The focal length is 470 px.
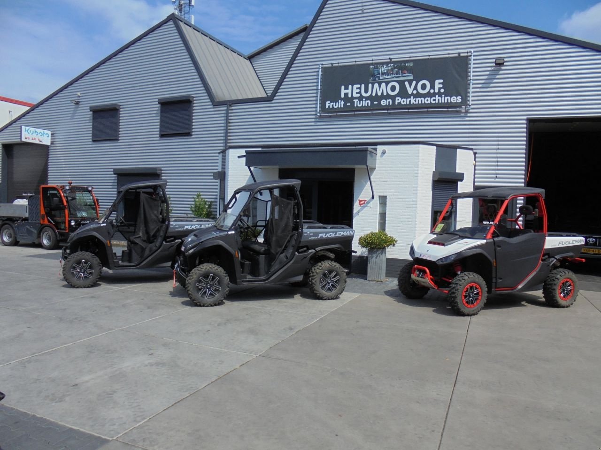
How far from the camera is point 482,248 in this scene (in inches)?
302

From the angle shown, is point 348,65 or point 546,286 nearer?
point 546,286

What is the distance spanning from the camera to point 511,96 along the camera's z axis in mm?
12242

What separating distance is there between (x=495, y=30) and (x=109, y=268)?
11.3 metres

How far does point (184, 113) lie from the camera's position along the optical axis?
1661 cm

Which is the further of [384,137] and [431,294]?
[384,137]

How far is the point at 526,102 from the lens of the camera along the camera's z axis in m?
12.1

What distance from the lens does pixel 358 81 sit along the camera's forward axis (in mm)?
13859

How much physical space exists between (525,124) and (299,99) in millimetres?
6572

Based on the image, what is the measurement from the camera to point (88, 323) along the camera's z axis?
666cm

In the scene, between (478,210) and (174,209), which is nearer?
(478,210)

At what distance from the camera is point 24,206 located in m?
16.2

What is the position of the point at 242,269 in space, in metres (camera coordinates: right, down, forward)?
(-1.03, 0.80, 8.28)

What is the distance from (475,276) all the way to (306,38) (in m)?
10.1

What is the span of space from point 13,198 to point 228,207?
16909 mm

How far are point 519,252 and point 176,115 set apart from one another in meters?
12.9

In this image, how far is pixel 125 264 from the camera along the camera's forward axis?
951cm

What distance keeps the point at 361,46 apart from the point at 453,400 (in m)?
11.9

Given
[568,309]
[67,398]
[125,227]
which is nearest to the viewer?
[67,398]

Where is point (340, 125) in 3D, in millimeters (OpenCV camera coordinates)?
(1206, -3017, 14156)

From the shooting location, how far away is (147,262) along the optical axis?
956 centimetres

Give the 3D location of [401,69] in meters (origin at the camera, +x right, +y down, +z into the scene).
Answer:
(2.90, -4.48, 13.38)

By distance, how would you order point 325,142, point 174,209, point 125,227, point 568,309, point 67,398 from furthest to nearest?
point 174,209
point 325,142
point 125,227
point 568,309
point 67,398
